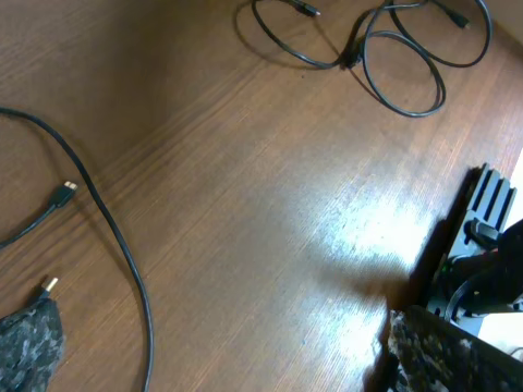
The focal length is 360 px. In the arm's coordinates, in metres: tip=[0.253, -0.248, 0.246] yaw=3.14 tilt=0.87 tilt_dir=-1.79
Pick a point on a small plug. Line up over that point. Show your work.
Small plug: pixel (65, 191)
Going straight down, the gripper lands at: (164, 334)
Offset right in the image ≈ -0.105 m
Offset up in the image ≈ 0.127 m
Image right, in the arm's axes = (cos(yaw), sin(yaw)) = (cos(3.14), sin(3.14)) = (-1.000, 0.002)
Image up, in the arm's axes = (-sin(yaw), cos(yaw)) = (-0.002, -1.000)
Move = offset right * image right + offset up * image up = -0.105 * (-1.000, 0.002) + 0.127 * (-0.002, -1.000) = (0.105, -0.127) m
New position = tip + move = (0.253, -0.248) + (0.105, -0.127) = (0.358, -0.375) m
Distance to move = sqrt(0.105^2 + (-0.127)^2) = 0.165 m
Lined up to begin with (within 0.02 m)? 0.165 >= 0.02, so no
